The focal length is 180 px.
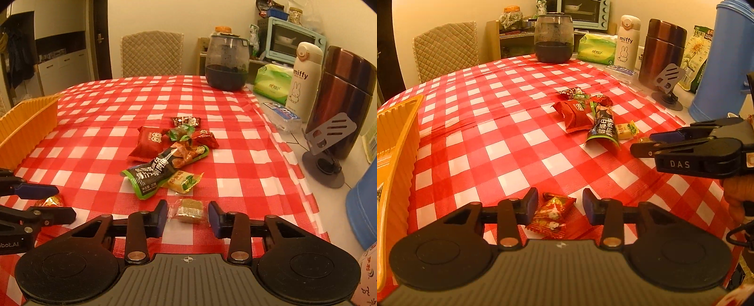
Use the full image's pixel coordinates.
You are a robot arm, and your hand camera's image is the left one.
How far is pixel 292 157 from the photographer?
23.1 cm

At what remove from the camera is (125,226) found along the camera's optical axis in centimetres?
8.5

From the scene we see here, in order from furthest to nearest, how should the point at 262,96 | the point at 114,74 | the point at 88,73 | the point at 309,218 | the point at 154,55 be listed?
the point at 88,73 → the point at 114,74 → the point at 154,55 → the point at 262,96 → the point at 309,218

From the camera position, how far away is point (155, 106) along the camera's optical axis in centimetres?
35.9

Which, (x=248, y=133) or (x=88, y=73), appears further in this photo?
(x=88, y=73)

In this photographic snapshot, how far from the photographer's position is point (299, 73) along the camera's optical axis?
287 mm

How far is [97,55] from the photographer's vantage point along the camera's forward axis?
2.468 meters

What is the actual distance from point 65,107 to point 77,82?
8.761ft

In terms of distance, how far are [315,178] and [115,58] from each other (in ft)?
5.105

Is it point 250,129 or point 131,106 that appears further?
point 131,106

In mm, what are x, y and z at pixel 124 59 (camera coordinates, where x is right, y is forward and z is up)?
(-435, 991, 700)

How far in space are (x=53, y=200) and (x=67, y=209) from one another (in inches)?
1.37

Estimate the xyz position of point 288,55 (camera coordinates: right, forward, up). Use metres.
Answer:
(0.646, 0.844, 0.689)

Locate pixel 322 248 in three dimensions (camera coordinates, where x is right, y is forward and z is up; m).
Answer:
(0.055, 0.050, -0.035)

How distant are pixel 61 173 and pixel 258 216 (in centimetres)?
25.6

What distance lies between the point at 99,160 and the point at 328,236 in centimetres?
30.3

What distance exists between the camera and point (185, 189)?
0.569 feet

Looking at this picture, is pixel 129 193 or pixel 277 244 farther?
pixel 129 193

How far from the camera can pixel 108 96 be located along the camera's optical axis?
0.419 meters

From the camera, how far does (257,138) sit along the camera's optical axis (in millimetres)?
267

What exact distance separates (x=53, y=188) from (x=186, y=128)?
0.203 meters

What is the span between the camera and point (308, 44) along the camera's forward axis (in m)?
0.238

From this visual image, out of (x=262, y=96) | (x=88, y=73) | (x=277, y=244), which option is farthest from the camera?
(x=88, y=73)
